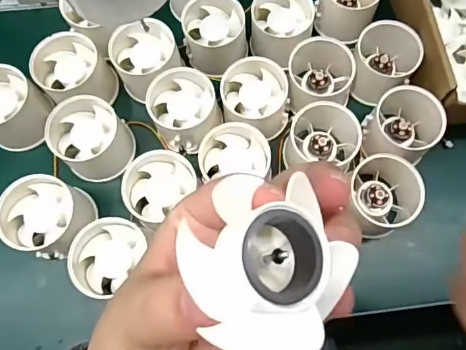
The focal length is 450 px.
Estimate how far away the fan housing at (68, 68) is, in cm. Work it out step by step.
Endpoints: (29, 73), (116, 73)
True size ~ 7.0 cm
Apparent size = 116 - 29 = 87 px
Distance = focal length * true size / apparent size = 450 * 7.0 / 87 = 36.2 cm
